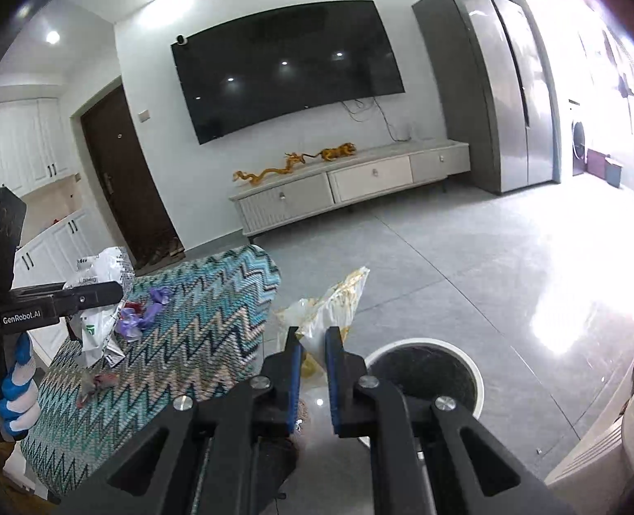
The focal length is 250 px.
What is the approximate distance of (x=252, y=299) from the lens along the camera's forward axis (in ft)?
1.258

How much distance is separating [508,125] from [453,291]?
4.618 ft

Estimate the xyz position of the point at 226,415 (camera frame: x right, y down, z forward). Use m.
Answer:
(-0.027, 0.046, 0.060)

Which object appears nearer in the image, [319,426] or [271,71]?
[319,426]

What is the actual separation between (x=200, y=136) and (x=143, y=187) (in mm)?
1194

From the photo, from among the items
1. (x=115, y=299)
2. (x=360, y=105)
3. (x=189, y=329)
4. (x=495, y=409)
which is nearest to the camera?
(x=115, y=299)

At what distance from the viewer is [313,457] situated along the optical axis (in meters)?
0.494

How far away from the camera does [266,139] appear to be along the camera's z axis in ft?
5.293

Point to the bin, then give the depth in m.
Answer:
[424,376], 0.456 m

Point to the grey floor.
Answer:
(462, 259)

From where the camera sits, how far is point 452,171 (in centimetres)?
166.7

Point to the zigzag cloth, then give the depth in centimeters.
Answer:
[195, 341], 30.4 centimeters

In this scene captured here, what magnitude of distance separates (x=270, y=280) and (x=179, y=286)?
187 millimetres

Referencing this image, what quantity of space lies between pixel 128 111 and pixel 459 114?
307.1 cm

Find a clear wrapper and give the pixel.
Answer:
(333, 303)

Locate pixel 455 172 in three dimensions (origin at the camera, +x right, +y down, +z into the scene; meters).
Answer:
(1.078, -0.671, 1.676)

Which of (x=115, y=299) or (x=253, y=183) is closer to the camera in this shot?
(x=115, y=299)

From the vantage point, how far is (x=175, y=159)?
1552 mm

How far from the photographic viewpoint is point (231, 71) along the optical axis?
1.296 metres

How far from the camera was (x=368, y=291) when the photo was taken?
1.030 m

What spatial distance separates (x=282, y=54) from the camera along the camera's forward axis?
1.305 meters
